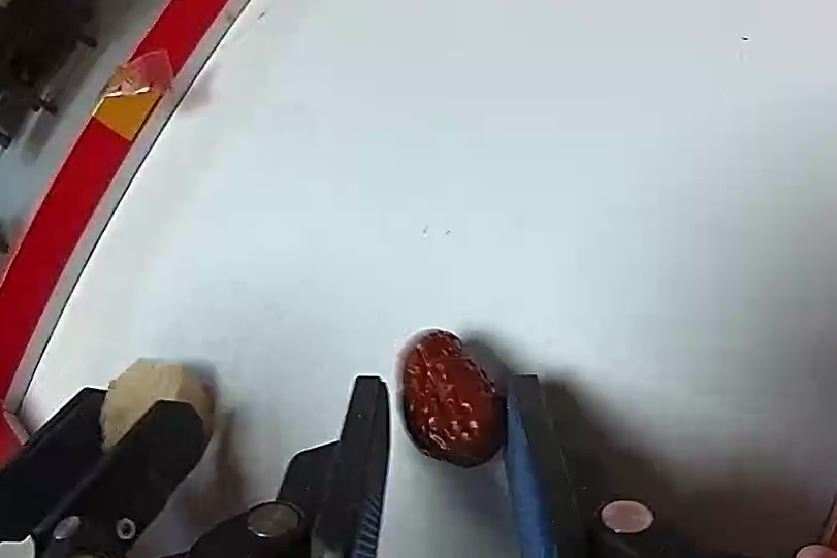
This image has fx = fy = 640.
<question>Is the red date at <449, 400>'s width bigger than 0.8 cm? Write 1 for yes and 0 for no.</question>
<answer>1</answer>
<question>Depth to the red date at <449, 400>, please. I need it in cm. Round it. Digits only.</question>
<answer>11</answer>
